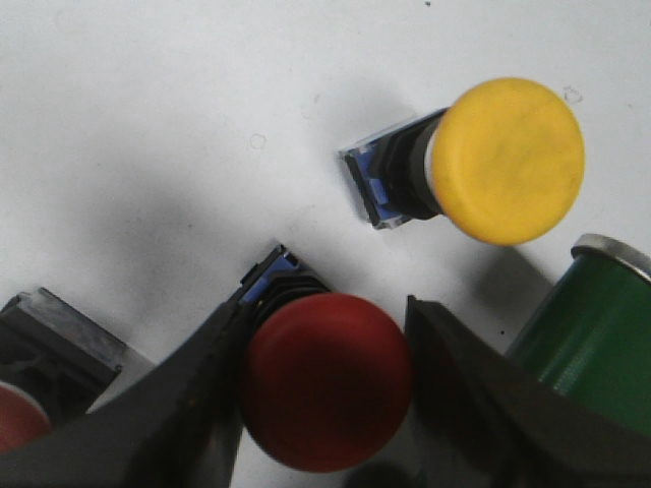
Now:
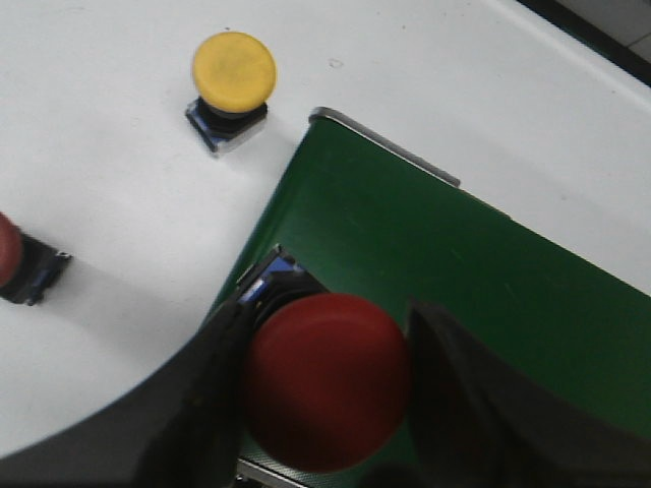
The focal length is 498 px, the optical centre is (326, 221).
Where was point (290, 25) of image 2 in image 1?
[523, 18]
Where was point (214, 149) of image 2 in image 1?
[377, 221]
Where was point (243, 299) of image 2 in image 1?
on the gripper
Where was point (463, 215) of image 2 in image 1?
out of view
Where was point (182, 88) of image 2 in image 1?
[339, 97]
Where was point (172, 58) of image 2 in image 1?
[334, 40]
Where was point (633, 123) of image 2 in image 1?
out of view
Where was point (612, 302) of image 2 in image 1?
out of view
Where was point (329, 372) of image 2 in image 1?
moved
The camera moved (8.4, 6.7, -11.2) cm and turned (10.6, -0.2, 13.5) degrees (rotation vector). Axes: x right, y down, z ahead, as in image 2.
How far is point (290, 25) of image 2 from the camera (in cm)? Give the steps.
Match in image 1: (523, 18)
Lens distortion: small
With the camera's turn undone = (523, 18) rotated by (-10.6, 0.2, -13.5) degrees = (473, 81)
Parallax in x = 473 − 290 = 183 px
Pixels from centre = 473 − 326 = 147 px
Depth = (focal length × move right − pixels from centre × move ahead) ÷ parallax = (498 × 8.4 − 147 × (-11.2)) ÷ 183 = (4183.2 − (-1646.4)) ÷ 183 = 5829.6 ÷ 183 = 31.9 cm
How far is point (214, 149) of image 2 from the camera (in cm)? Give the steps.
Match in image 1: (377, 221)
Lens distortion: small
With the camera's turn undone = (377, 221) rotated by (-10.6, 0.2, -13.5) degrees = (389, 301)
Parallax in x = 389 − 214 = 175 px
Pixels from centre = 389 − 326 = 63 px
Depth = (focal length × move right − pixels from centre × move ahead) ÷ parallax = (498 × 8.4 − 63 × (-11.2)) ÷ 175 = (4183.2 − (-705.6)) ÷ 175 = 4888.8 ÷ 175 = 27.9 cm
